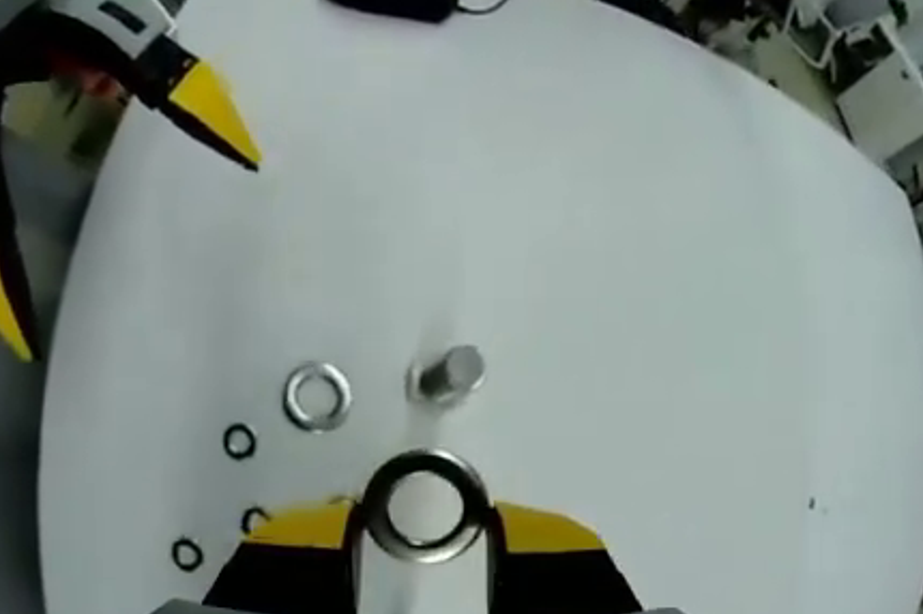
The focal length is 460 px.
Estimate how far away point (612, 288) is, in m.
0.271
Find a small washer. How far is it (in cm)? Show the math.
Pixel: (312, 372)
Endpoints: (317, 363), (317, 432)
Apparent span = 432 − 363 = 69 px
Actual span ≈ 3.6 cm
Distance = focal length × actual span ÷ apparent span = 460 × 3.6 ÷ 69 = 24.0 cm
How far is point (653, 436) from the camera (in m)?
0.249
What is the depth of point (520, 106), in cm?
29.9
